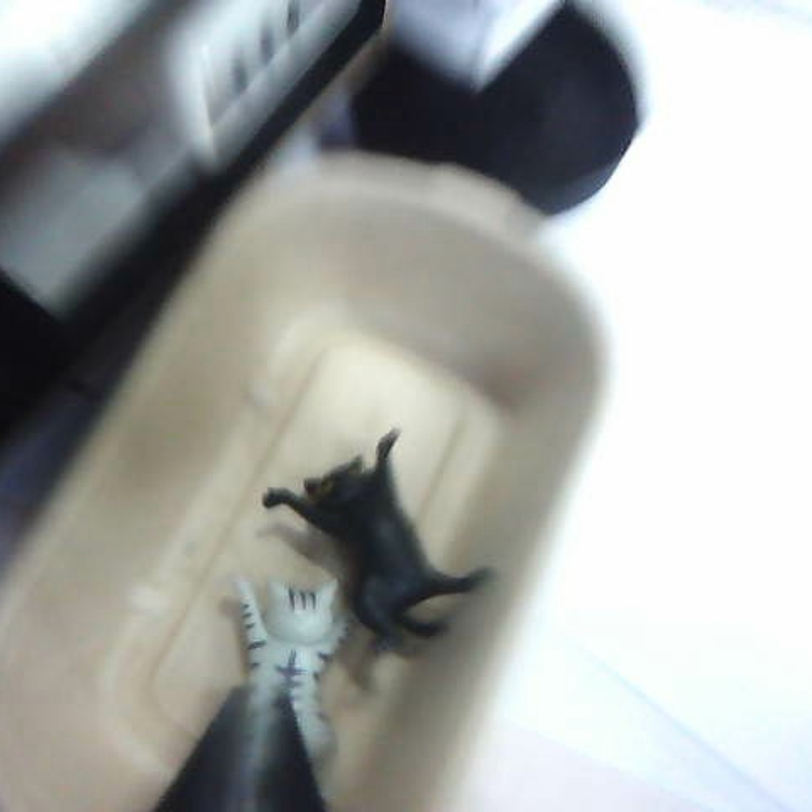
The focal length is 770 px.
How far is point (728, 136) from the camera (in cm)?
27.5
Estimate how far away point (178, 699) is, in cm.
20.7
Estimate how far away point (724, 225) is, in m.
0.26
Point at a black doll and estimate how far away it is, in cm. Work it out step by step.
Location: (349, 503)
Opposite edges: (332, 471), (438, 632)
Span in pixels = √((438 − 332)² + (632 − 471)²) = 193 px
Real span ≈ 5.3 cm
Distance = focal length × real span ÷ span in pixels = 770 × 5.3 ÷ 193 = 21.1 cm
